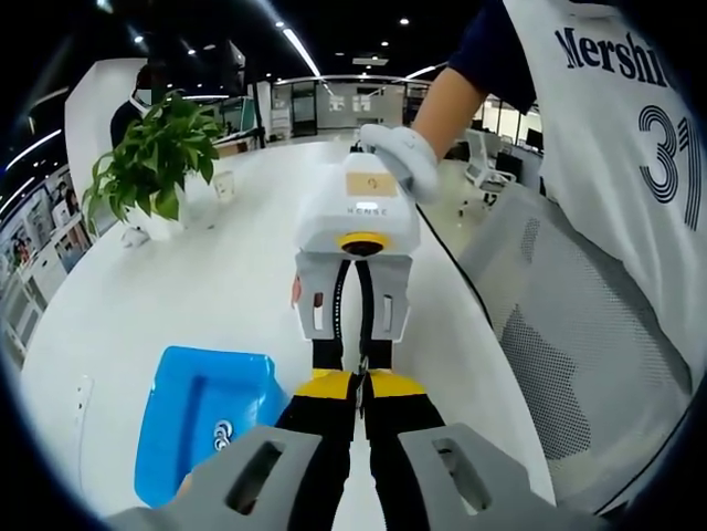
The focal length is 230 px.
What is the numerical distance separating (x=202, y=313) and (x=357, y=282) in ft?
0.741

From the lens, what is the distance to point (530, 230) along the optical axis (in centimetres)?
24.6

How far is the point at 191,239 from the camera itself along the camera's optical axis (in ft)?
1.406

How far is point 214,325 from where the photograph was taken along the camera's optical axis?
0.835ft

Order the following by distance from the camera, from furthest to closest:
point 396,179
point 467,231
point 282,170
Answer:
point 467,231 > point 282,170 > point 396,179

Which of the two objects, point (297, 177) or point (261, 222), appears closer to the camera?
point (261, 222)

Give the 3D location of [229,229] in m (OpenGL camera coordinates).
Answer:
(-0.283, 0.082, -0.456)

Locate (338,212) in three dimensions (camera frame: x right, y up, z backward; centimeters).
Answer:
(-0.9, 2.6, -10.9)

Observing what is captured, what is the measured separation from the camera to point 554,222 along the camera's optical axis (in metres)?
0.213

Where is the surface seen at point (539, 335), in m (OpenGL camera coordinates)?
(0.235, -0.089, -0.223)

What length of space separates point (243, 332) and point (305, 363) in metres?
0.090

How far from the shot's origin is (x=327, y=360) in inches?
6.22

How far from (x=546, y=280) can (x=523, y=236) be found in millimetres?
69

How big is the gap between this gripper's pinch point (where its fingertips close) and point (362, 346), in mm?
48

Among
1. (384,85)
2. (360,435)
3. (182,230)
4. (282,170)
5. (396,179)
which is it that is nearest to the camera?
(396,179)

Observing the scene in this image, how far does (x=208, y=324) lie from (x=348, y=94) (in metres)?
6.360

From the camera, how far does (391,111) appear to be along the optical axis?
5.093 metres

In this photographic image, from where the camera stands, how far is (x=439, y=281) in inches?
12.71

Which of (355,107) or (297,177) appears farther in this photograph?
(355,107)

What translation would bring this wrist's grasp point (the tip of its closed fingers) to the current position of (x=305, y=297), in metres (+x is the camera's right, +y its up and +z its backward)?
(-0.041, 0.037, -0.050)

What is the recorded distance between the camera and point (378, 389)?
0.288 ft

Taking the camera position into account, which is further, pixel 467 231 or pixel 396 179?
pixel 467 231

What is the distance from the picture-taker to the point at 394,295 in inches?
6.69

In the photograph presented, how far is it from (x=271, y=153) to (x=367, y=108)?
5.196 metres

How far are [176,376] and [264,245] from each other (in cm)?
28.4

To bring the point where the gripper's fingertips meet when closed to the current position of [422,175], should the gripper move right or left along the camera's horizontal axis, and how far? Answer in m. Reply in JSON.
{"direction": "right", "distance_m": 0.034}

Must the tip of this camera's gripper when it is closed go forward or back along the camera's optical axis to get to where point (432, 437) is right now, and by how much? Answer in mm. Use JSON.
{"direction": "back", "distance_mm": 65}
